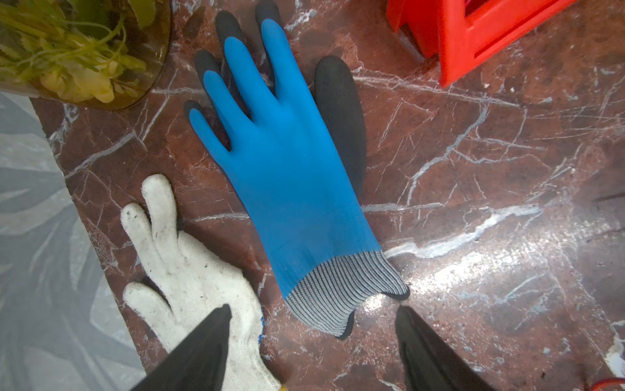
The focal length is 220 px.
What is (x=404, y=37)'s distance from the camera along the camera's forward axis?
0.154 metres

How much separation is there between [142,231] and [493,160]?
0.299m

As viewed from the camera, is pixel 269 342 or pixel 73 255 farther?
pixel 73 255

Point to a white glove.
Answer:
(189, 271)

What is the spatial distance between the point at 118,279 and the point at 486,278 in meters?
0.340

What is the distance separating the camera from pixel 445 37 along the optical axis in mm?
106

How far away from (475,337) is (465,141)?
5.34 inches

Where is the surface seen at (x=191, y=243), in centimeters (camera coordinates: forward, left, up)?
(19.0, 10.4, -4.0)

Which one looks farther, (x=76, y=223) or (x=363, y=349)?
(x=76, y=223)

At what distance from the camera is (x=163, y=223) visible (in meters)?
0.197

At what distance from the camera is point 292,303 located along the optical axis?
0.149m

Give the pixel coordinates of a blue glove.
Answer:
[287,162]

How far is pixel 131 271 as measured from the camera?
0.226m

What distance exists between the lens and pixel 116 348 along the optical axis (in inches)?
10.90

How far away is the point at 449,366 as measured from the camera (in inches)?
2.45

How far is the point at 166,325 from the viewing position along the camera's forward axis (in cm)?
21.4

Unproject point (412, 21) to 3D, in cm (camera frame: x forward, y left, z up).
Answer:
(14.3, -6.6, 10.6)

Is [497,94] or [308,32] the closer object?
[497,94]

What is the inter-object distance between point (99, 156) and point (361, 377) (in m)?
0.317
